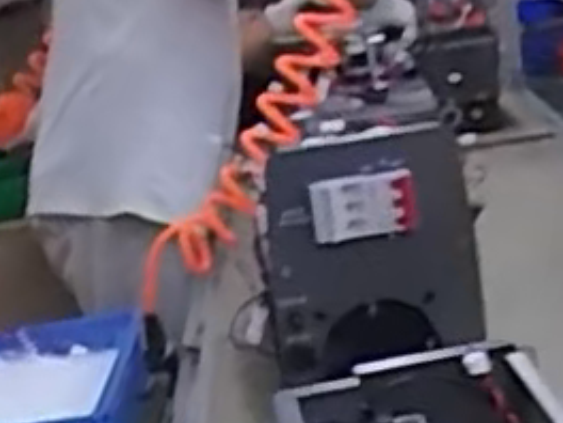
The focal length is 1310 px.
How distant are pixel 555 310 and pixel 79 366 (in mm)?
521

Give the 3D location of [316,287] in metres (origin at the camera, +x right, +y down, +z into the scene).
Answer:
(0.033, 0.070, 1.213)

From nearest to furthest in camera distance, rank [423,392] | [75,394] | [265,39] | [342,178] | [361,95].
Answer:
[423,392]
[342,178]
[75,394]
[361,95]
[265,39]

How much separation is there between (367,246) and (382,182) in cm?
6.4

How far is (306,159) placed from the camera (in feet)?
3.87

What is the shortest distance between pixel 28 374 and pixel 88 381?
2.57 inches

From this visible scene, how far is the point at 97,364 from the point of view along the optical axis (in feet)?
4.72

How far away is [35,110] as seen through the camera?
7.601 ft

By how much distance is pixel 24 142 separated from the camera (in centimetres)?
237.9

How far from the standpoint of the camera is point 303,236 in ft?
3.94

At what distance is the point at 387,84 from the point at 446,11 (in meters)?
0.35

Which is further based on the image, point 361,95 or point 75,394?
point 361,95

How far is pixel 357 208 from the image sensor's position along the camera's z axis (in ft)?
3.90

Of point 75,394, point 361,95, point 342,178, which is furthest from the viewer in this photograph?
point 361,95

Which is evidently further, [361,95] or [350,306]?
[361,95]

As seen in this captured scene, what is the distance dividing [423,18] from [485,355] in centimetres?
154.5

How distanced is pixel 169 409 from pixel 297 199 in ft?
1.14

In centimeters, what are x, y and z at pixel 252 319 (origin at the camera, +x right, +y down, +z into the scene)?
(-2.7, 10.4, 127.1)

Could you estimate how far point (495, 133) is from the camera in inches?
89.71

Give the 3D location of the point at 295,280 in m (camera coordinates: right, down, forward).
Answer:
(0.013, 0.064, 1.220)

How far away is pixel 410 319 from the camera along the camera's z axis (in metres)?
1.22

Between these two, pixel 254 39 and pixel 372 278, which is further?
pixel 254 39

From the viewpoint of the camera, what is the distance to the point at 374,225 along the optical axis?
119.9cm
